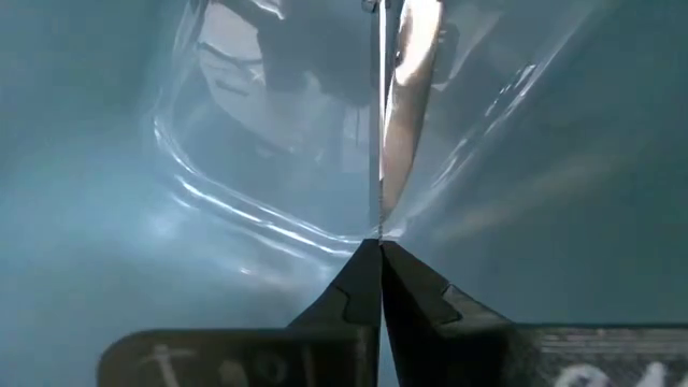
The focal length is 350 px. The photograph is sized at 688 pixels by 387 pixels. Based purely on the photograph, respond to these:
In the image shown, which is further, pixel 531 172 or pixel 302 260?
pixel 302 260

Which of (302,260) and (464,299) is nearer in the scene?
(464,299)

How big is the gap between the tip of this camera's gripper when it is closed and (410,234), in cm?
8.6

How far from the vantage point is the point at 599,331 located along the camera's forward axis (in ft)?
0.116

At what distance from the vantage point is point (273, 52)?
153mm

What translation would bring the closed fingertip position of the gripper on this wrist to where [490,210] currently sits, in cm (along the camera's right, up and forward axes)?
(5.6, 1.0, 5.8)

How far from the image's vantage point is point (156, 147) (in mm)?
180

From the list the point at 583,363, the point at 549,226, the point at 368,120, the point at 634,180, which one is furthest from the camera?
the point at 368,120

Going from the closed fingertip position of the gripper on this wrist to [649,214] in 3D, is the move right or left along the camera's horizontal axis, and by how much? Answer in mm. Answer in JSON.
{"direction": "right", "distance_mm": 85}

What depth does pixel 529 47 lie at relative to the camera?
0.147m

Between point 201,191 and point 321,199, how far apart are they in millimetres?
67

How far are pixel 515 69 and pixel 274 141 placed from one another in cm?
11.6

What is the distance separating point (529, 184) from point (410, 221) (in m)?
0.062

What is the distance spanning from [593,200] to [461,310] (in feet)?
0.311

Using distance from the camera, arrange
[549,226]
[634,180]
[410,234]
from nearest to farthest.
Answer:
[634,180] → [549,226] → [410,234]

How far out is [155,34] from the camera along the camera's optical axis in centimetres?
15.5

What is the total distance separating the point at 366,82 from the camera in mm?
155

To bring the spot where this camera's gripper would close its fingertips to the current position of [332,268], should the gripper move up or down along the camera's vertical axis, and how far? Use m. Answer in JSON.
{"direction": "down", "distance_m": 0.026}

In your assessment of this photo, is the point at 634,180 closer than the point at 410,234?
Yes

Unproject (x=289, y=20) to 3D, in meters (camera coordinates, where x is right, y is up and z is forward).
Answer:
(-0.026, 0.072, 0.145)

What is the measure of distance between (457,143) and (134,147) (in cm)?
16.4

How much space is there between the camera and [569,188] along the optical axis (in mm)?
136

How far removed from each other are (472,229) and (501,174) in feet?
0.099

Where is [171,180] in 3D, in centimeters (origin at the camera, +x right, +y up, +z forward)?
(-9.8, 0.7, 19.0)

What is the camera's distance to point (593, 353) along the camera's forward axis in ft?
0.115

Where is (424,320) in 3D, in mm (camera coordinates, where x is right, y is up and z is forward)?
(13, -23, 62)

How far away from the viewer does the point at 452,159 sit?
0.173m
